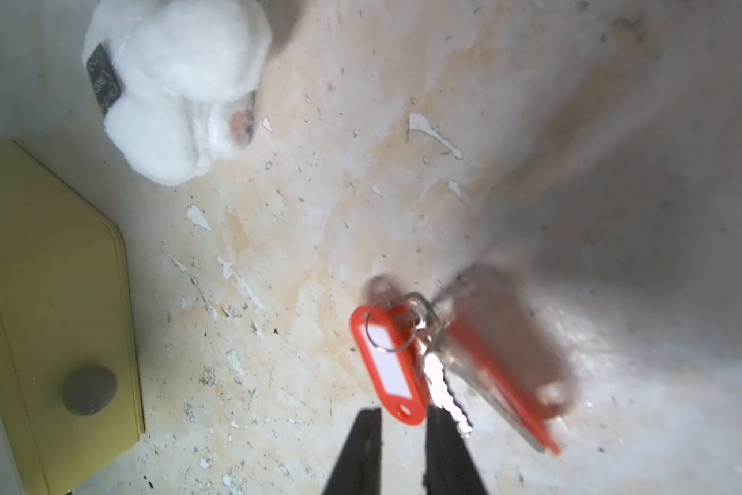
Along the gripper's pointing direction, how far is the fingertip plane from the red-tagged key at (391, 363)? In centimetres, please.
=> approx. 4.0cm
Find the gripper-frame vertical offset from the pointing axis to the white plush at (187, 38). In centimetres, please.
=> up: 7.9cm
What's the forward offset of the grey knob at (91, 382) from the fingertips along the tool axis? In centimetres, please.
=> approx. 11.6cm
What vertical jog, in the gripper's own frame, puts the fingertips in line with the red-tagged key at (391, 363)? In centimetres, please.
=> down: 2.2cm
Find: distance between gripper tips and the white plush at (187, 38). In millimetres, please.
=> approx. 116mm
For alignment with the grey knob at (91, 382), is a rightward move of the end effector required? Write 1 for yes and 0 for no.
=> 0
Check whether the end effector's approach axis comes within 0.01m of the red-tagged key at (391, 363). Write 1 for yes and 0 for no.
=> 0
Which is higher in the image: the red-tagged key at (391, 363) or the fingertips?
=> the red-tagged key at (391, 363)
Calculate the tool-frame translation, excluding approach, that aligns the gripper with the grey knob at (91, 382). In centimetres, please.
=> left: 19.9cm, then down: 12.0cm
